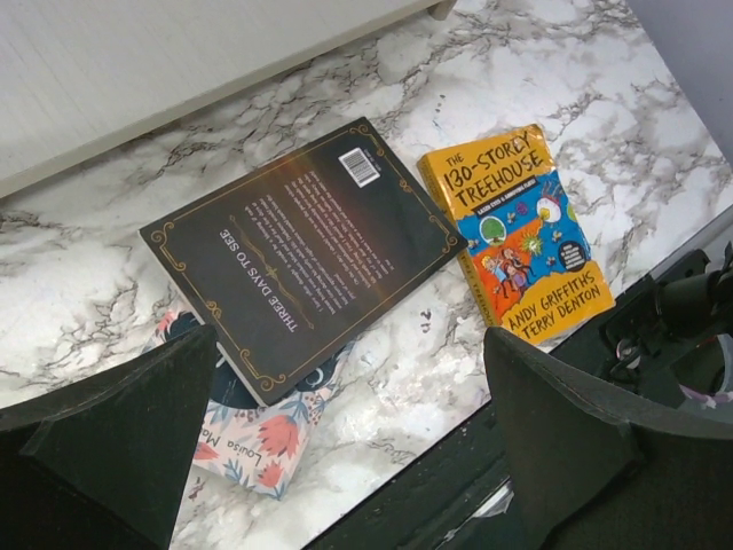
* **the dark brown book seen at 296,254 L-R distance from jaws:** Left 5 centimeters.
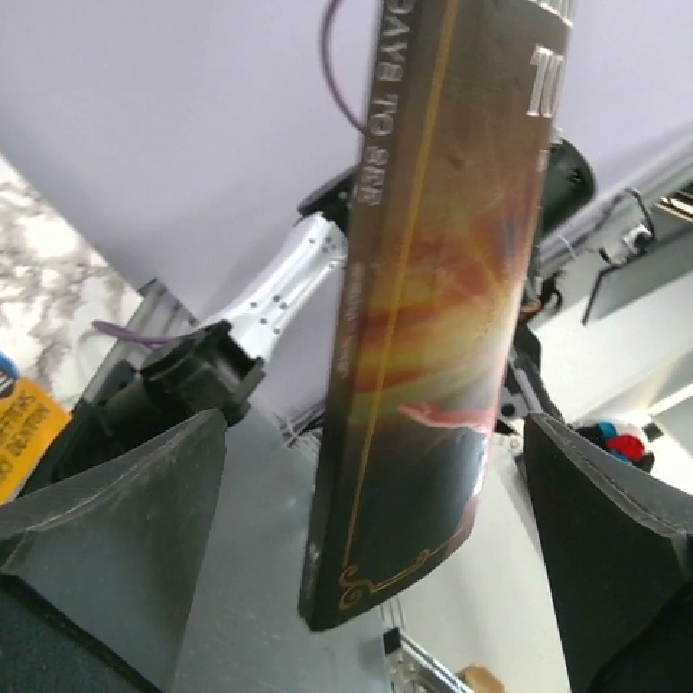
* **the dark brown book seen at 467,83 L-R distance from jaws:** Right 2 centimeters.
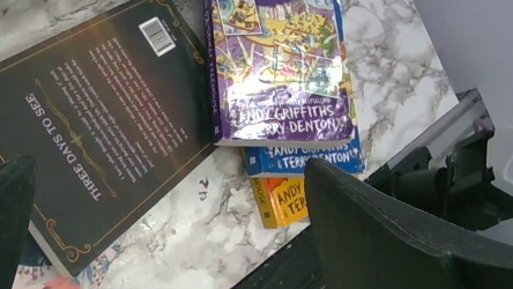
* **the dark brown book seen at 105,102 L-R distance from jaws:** Left 6 centimeters.
